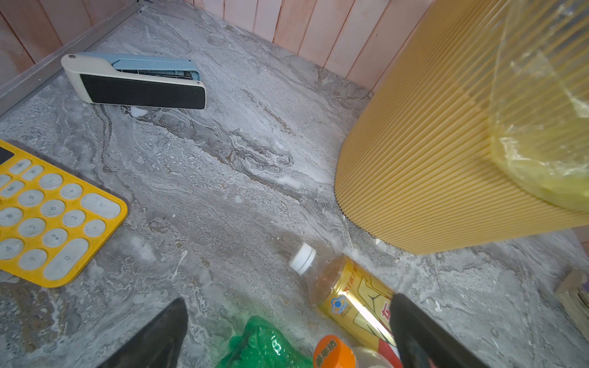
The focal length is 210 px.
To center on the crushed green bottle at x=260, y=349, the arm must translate left.
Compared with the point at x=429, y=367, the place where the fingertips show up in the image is higher.
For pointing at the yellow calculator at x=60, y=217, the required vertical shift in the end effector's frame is down.
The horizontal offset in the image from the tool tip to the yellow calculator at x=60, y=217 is 214 mm to the left.
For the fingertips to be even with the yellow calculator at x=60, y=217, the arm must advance 104 mm.
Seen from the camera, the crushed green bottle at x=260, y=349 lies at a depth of 169 mm.
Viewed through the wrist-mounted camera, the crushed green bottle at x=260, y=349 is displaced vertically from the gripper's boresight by 97 mm down.
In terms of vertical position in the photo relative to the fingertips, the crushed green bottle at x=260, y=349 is further down.
